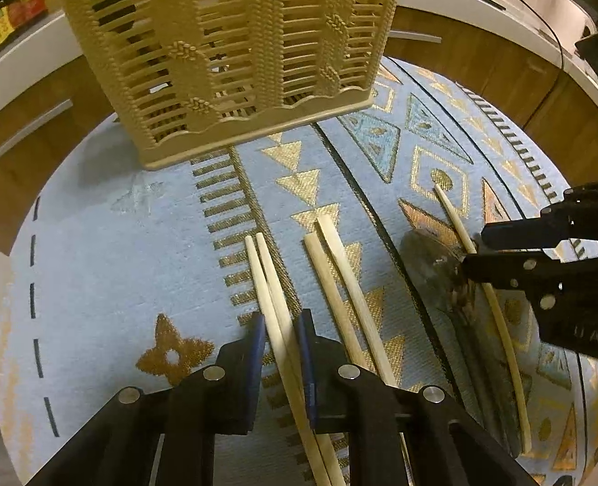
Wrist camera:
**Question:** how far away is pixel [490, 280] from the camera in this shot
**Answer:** ~12.4 centimeters

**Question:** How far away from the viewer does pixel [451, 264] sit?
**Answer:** ~14.7 centimeters

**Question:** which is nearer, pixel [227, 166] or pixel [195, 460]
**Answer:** pixel [195, 460]

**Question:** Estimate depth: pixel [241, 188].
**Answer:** ~16.0 centimeters

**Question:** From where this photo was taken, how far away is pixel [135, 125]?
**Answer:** ~13.1 centimeters

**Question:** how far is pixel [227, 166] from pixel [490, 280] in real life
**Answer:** ~17.0 centimeters

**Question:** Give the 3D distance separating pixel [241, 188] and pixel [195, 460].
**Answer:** ~14.2 centimeters

